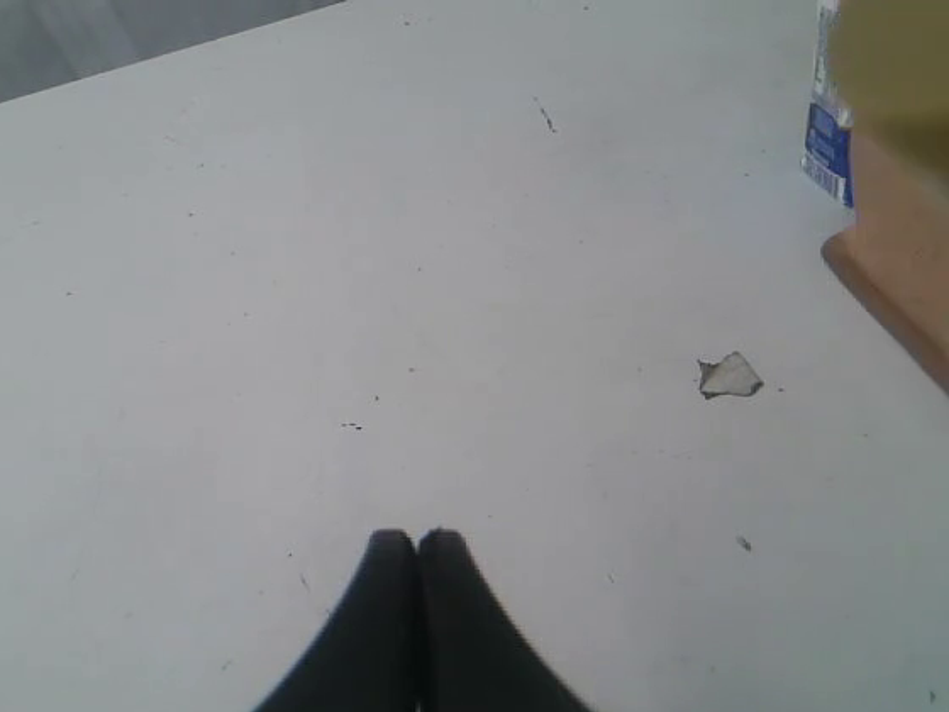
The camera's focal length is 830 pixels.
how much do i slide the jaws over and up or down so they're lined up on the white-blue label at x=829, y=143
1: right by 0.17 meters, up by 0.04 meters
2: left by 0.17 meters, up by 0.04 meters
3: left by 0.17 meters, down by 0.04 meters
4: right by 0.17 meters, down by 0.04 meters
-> 1
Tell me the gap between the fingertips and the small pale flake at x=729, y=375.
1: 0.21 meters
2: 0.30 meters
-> 1
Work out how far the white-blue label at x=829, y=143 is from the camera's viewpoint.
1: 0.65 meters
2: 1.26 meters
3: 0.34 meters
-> 3
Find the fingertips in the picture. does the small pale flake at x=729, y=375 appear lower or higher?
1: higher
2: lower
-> 1
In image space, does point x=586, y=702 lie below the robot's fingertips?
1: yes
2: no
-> 1
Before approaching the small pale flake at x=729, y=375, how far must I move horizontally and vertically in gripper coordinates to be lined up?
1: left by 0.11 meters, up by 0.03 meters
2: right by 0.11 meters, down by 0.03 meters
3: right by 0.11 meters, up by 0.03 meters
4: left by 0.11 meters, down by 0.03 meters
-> 2
